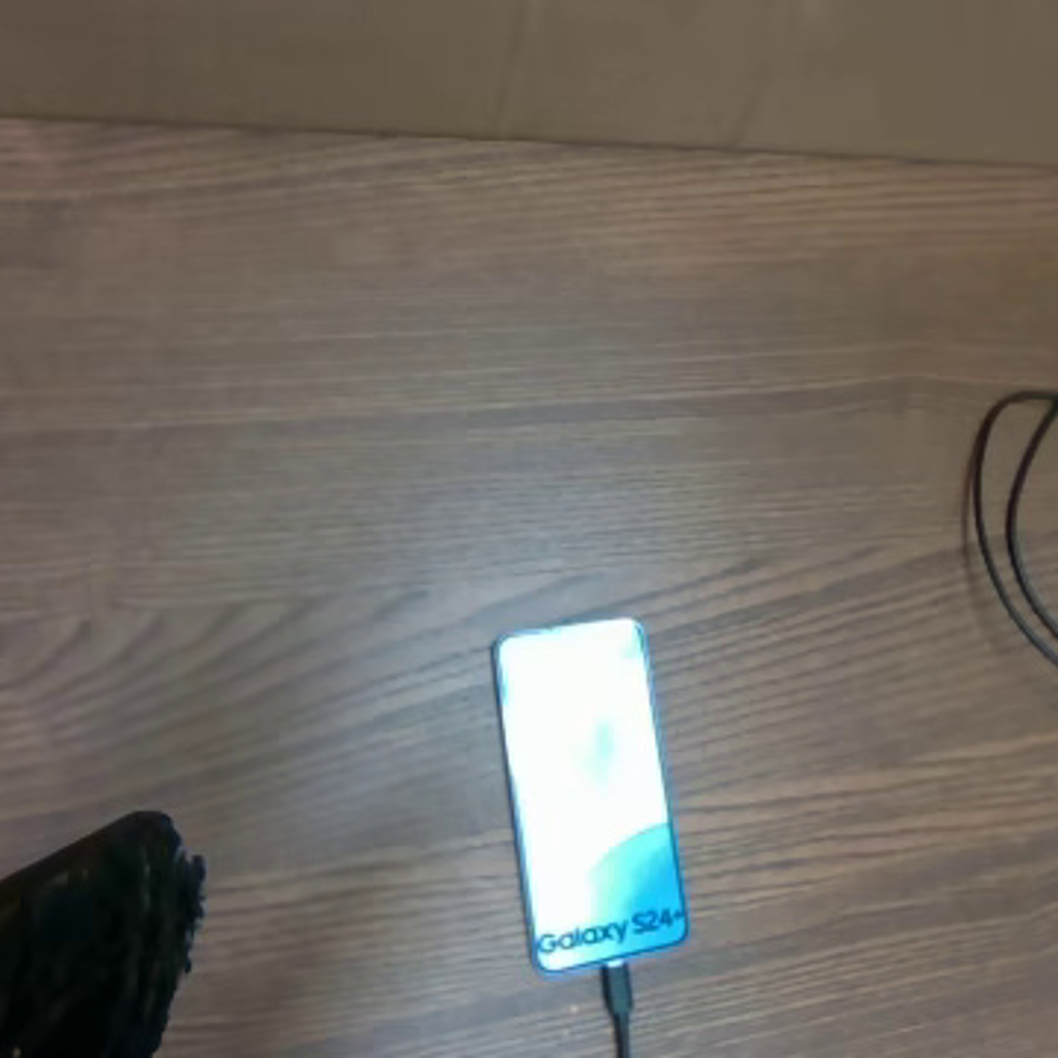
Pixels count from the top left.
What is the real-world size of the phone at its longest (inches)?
6.3
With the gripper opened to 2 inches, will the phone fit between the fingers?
No
